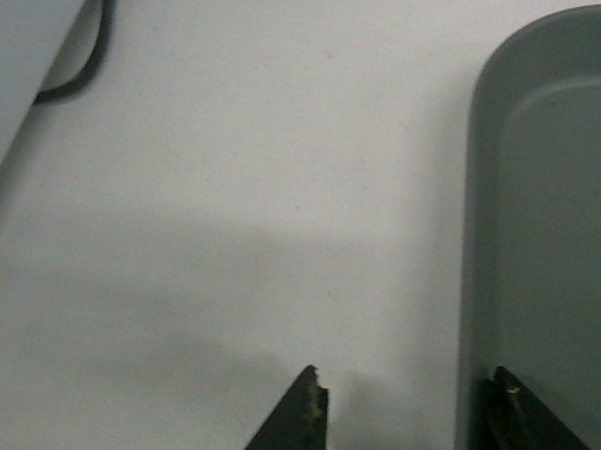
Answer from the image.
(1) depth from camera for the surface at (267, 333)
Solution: 12.1 centimeters.
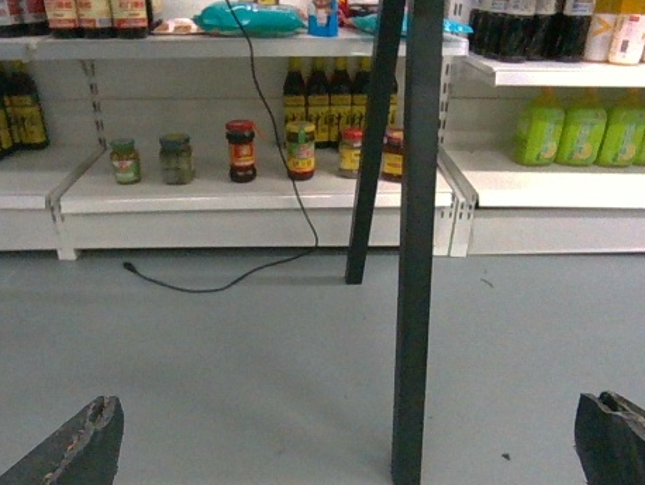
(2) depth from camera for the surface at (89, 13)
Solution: 116.6 centimeters.
